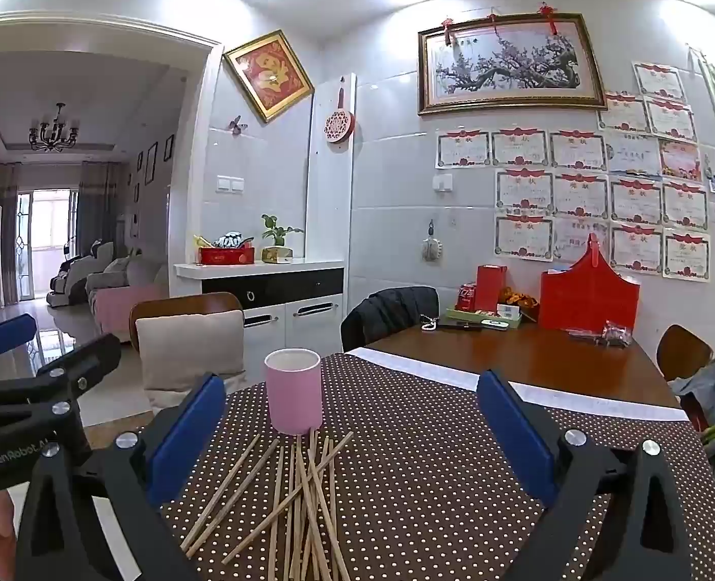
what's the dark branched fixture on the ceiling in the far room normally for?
Lighting the room
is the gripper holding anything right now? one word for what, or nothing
Nothing
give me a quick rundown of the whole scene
It's a home interior with a table in front, covered partly by a brown polka-dot cloth, with a cup and some thin wooden sticks on it. Certificates and a framed picture of a blossoming tree hang on the tiled wall behind. A doorway on the left opens to a living room with a sofa and a chandelier.
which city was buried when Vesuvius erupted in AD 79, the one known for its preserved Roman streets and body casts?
It was Pompeii.
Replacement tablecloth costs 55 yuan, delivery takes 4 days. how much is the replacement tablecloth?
55 yuan
Which sits closer to the camera, the spot at (184,53) or the pink cup located at (294,389), in this frame?
The pink cup located at (294,389)
